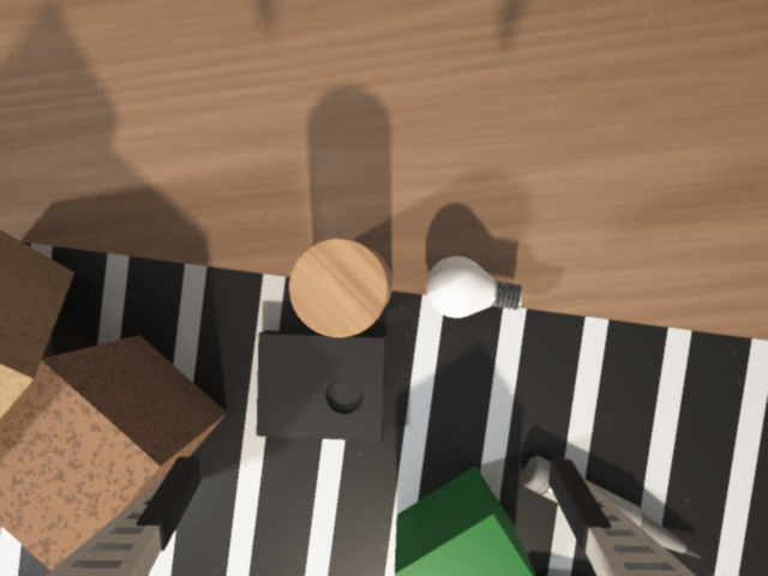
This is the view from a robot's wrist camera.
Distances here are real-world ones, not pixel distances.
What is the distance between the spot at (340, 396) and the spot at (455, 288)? Around 8.4 cm.
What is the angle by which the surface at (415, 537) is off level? Around 90 degrees.
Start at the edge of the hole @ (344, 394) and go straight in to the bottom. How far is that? Around 0.4 cm.
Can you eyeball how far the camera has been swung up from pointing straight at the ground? Around 3 degrees.
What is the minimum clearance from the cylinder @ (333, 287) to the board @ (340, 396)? Around 0.6 cm.
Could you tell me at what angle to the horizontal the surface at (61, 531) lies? Around 0 degrees.
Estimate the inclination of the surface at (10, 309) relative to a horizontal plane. Around 90 degrees.
